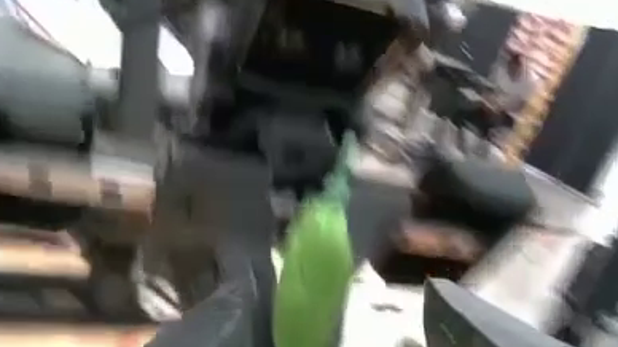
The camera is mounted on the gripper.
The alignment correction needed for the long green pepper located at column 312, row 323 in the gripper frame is 0.006 metres to the left and 0.008 metres down.
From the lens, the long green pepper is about 0.117 metres away.
